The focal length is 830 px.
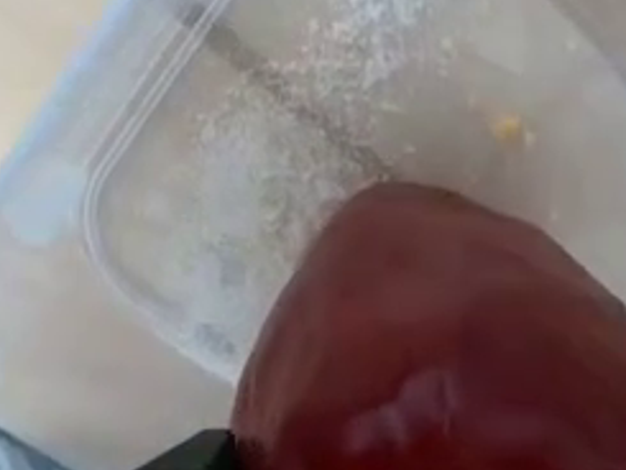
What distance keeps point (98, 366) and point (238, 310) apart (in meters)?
0.03

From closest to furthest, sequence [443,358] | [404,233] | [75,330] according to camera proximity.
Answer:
[443,358] < [404,233] < [75,330]

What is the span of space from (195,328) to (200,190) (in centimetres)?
2.8

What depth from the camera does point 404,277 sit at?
0.330 feet

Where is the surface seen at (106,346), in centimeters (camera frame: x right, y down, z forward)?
(-3.8, 2.1, 15.8)

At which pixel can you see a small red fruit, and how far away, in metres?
(461, 450), 0.081 metres

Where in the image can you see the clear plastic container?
(325, 118)

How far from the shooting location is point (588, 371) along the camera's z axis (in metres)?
0.09

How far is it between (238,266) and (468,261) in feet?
0.20

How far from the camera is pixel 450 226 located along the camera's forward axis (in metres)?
0.11

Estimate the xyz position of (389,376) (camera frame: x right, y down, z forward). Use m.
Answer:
(0.008, 0.015, 0.087)

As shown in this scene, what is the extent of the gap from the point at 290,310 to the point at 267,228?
0.128 feet

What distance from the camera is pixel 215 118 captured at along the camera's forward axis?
13.9 centimetres

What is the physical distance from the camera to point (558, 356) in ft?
0.29

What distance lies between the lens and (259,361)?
108mm

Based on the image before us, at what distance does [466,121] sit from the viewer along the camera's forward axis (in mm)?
138

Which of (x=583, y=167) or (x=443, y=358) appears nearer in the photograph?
(x=443, y=358)

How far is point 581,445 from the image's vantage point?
0.08m

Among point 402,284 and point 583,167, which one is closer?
point 402,284
